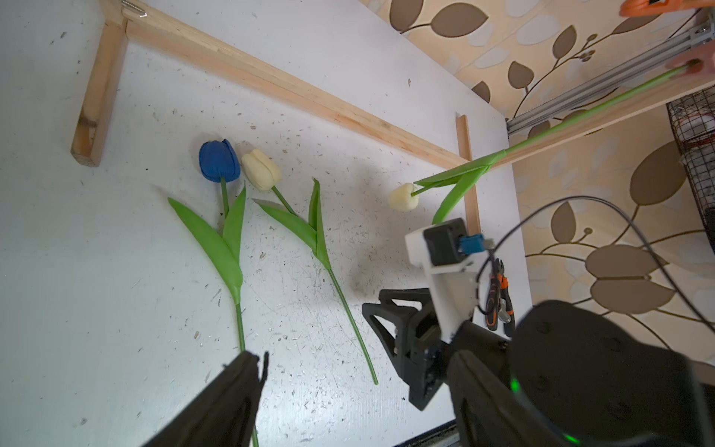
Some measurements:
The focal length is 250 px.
With columns numbered from the left edge, is the column shift that would bring the blue tulip @ (219, 160) to the centre positive or negative?
Answer: positive
If the wrist camera were remounted upside down, on which side of the cream tulip @ (261, 170) would the gripper show up in its photos, left or right?
Answer: left
